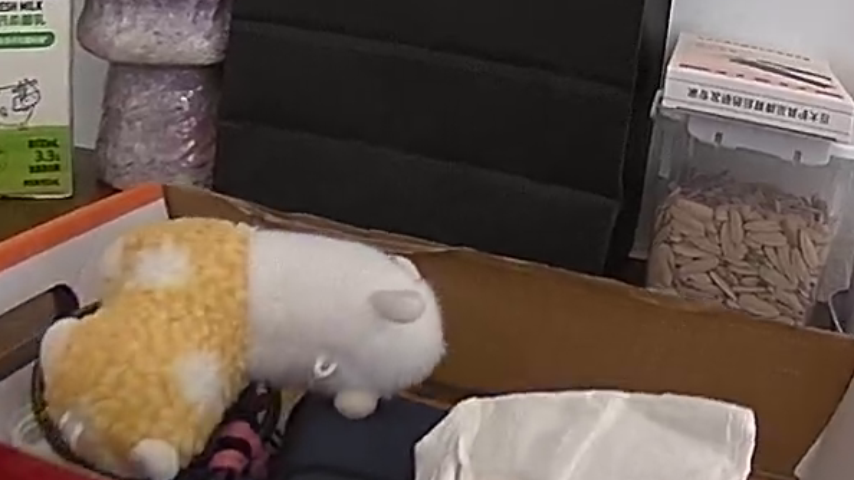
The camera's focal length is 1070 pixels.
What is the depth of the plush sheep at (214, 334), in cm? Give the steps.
Actual size ~ 12.6 cm
Edges: (45, 391), (412, 268)
Apparent size = sqrt((412 - 45)**2 + (391 - 268)**2) = 387 px
Distance = focal length * actual size / apparent size = 1070 * 12.6 / 387 = 34.8 cm
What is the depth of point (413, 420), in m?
0.368
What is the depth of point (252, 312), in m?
0.352
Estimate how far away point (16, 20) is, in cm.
62.7
